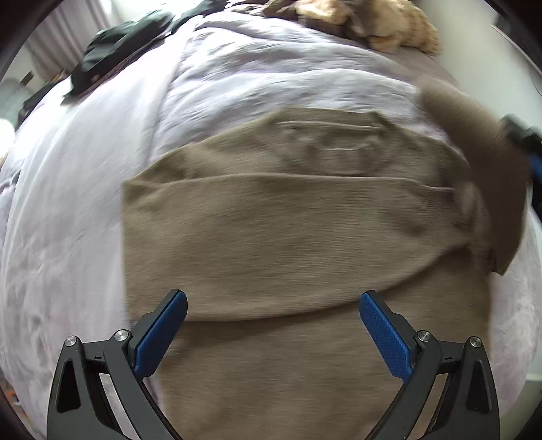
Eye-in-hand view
Operator: The tan knit sweater located at <305, 244> — depth? Reply in plain English.
Robot: From the lens, the tan knit sweater located at <305, 244> is about 18.2 cm away.
